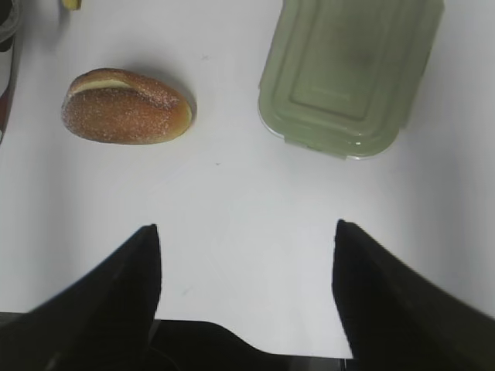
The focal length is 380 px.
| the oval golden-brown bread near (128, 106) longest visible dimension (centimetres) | 10.7 |
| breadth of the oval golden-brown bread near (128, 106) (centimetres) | 5.9 |
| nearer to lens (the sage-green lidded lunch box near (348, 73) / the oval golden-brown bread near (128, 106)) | sage-green lidded lunch box |
